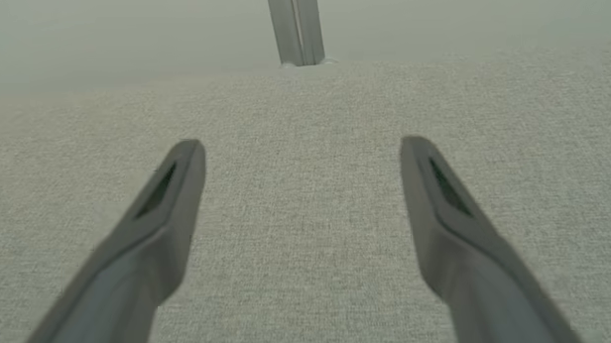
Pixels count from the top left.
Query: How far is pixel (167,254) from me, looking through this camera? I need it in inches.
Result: About 3.4 inches from the camera.
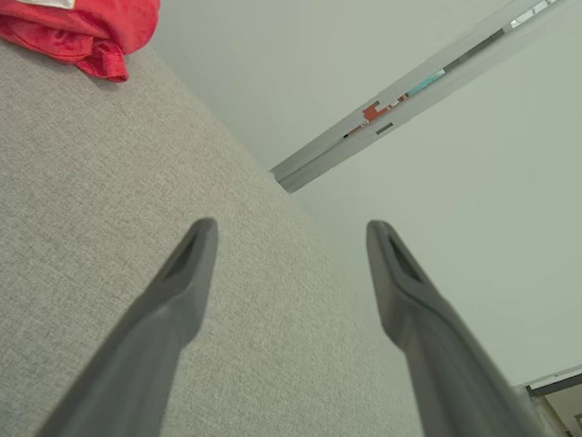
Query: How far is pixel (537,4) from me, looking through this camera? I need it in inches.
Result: About 23.9 inches from the camera.
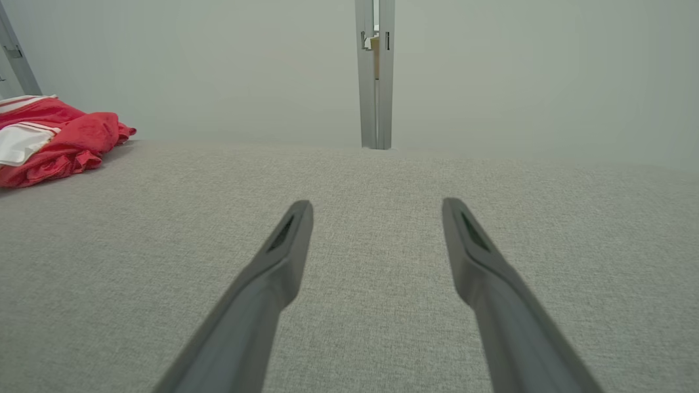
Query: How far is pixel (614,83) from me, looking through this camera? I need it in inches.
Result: About 23.7 inches from the camera.
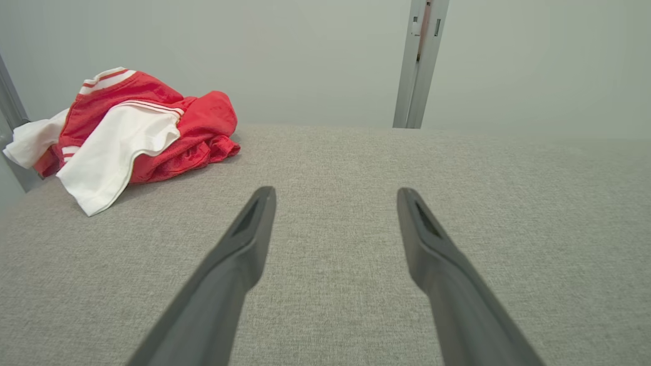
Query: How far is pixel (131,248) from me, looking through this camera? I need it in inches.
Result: About 9.8 inches from the camera.
